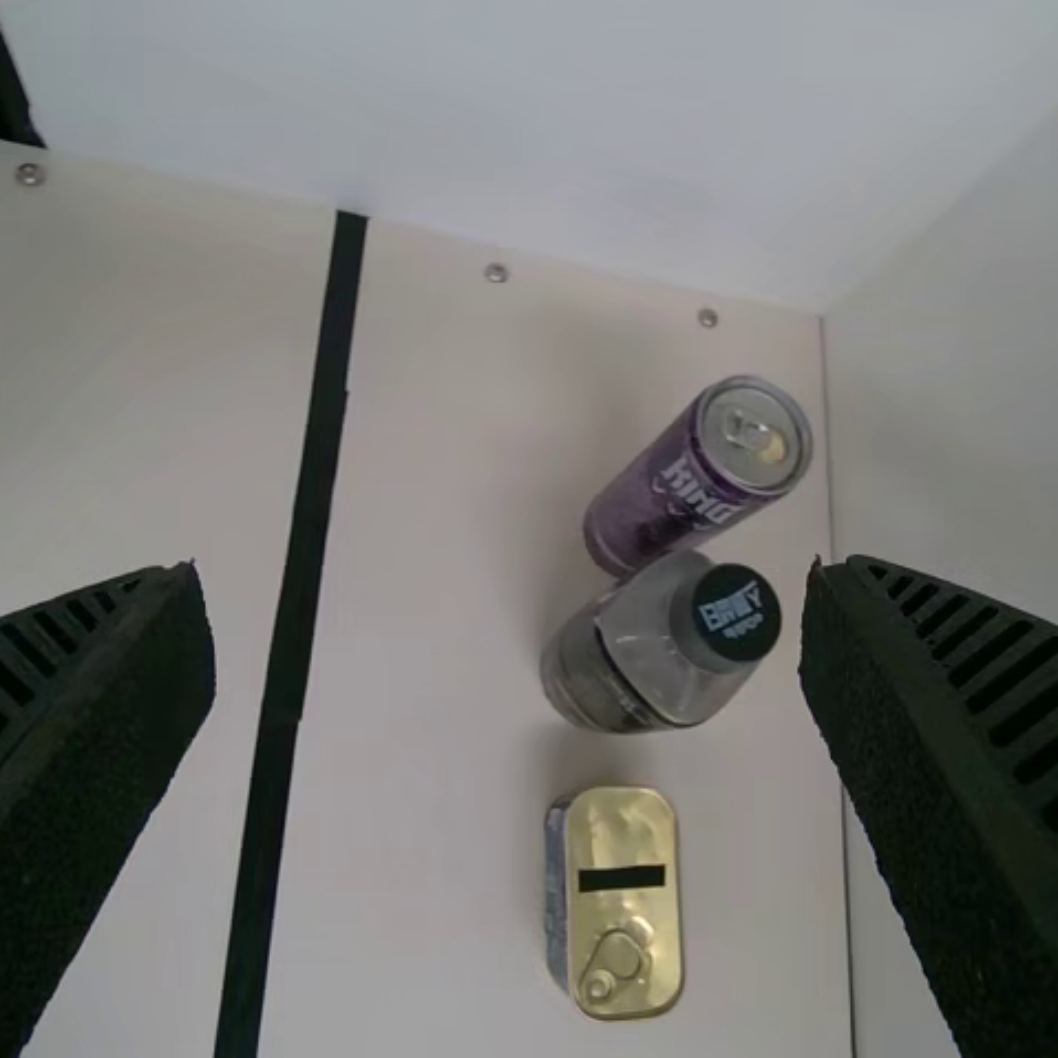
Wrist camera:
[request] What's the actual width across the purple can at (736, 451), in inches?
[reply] around 2.0 in
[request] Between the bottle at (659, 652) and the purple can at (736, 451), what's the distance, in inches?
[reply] around 3.5 in
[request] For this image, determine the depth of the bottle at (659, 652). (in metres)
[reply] around 0.345 m
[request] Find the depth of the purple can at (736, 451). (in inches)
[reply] around 14.2 in
